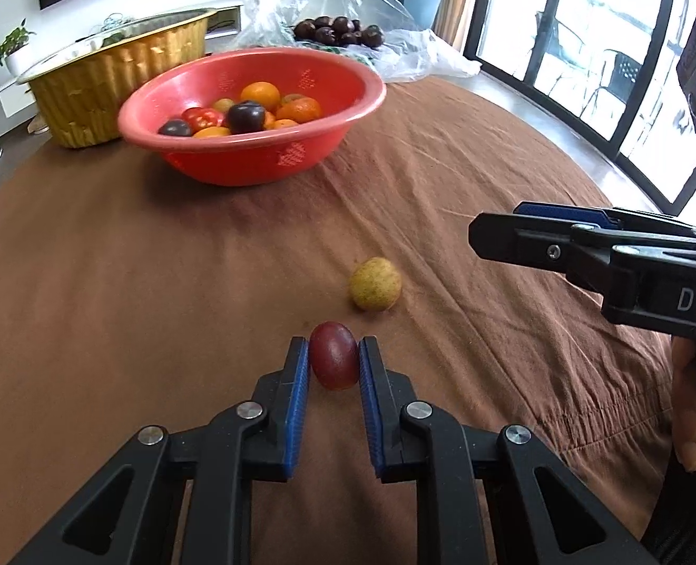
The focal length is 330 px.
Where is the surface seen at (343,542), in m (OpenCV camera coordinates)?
(0.000, 0.102, 0.098)

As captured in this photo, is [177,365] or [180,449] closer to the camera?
[180,449]

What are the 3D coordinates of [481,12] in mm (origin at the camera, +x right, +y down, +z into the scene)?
(1055, -2016, 1666)

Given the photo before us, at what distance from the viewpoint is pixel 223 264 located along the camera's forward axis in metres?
0.169

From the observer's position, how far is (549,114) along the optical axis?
1.751 meters

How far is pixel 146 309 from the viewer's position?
0.479ft

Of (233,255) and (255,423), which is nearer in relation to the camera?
(255,423)

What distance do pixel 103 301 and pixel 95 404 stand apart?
0.195 ft

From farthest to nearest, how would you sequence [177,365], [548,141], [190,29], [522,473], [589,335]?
[548,141], [190,29], [589,335], [177,365], [522,473]

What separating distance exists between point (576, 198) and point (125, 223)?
1.268 feet

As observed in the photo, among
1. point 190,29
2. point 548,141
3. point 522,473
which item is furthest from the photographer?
point 548,141

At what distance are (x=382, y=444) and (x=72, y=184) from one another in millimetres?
303

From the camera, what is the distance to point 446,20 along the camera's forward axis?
174.5 cm

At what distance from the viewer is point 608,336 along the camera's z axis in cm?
16.5

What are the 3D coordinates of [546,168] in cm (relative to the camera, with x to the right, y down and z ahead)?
(20.9, -11.5, 27.9)

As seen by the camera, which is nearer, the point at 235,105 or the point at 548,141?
the point at 235,105

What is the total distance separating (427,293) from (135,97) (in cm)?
24.9

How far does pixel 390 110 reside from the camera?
0.989 feet

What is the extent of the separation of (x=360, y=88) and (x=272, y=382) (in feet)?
0.710

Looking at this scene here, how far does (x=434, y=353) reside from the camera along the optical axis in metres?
0.152

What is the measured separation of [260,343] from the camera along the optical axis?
0.146 metres

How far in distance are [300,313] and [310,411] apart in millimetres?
49

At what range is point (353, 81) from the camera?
0.225m
